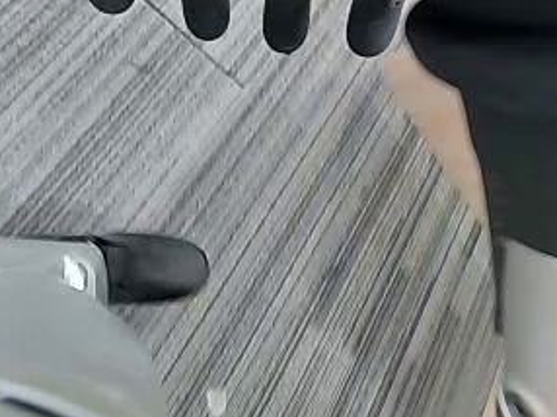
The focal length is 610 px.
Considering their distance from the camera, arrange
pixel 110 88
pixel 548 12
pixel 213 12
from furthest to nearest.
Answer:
pixel 110 88 > pixel 213 12 > pixel 548 12

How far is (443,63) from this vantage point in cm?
6.1

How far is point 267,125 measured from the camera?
0.670 m

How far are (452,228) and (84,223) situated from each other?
456mm

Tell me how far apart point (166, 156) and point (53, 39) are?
0.154 metres

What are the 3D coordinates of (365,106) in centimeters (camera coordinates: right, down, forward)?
(10.4, -12.5, 74.6)

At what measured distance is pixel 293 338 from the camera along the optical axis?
63.6 centimetres

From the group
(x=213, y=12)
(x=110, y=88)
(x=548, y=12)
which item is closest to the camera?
(x=548, y=12)

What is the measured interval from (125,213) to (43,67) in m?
0.158

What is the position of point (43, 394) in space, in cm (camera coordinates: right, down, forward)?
(-8.0, 6.3, 20.6)

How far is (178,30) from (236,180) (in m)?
0.172

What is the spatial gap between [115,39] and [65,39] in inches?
1.98

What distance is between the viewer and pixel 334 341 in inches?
26.00

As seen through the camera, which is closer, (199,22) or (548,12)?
(548,12)

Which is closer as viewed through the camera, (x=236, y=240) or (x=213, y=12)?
(x=213, y=12)

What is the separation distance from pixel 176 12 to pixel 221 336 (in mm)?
341

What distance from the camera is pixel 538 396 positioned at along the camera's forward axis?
0.237 feet

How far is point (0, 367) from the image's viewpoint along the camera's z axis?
0.208 m

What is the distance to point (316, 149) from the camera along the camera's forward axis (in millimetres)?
698

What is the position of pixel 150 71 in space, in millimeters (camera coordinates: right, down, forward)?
(-131, -141, 612)

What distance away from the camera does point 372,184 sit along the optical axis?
2.388 ft

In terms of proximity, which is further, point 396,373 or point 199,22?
point 396,373

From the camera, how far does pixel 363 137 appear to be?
73.5 cm
